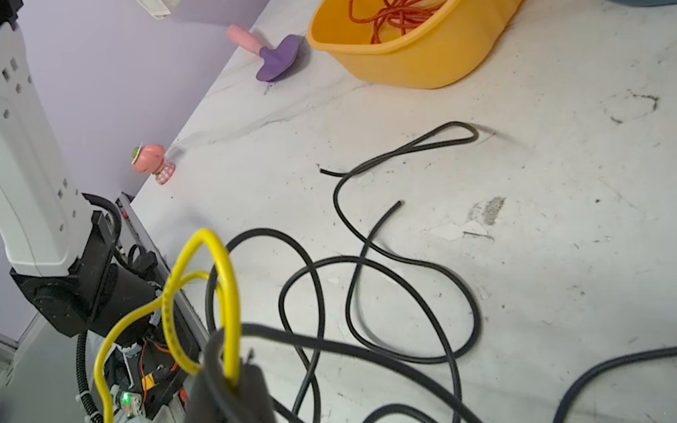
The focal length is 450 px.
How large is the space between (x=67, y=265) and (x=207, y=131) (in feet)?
1.029

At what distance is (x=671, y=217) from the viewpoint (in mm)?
249

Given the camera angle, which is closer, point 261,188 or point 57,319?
point 57,319

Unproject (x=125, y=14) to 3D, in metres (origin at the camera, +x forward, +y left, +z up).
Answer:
(0.608, 0.324, 0.283)

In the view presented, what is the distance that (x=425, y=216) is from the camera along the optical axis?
1.068 ft

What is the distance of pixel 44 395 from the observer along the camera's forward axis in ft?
1.731

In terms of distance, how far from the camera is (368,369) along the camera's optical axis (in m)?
0.298

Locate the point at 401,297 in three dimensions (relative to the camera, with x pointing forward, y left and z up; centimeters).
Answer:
(30.8, -3.4, -4.6)

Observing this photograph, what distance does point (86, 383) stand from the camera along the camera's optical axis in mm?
469

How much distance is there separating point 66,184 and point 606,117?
0.342 meters

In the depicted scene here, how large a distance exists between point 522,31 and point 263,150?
0.259 meters

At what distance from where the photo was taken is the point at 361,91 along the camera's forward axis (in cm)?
43.1

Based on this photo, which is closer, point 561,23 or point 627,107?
point 627,107

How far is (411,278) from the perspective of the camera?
0.309 metres

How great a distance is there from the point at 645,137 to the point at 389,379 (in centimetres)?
17.8

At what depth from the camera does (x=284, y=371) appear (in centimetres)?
33.2

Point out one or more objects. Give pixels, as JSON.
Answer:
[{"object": "yellow cable", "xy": [207, 240]}]

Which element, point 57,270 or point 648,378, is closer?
point 648,378
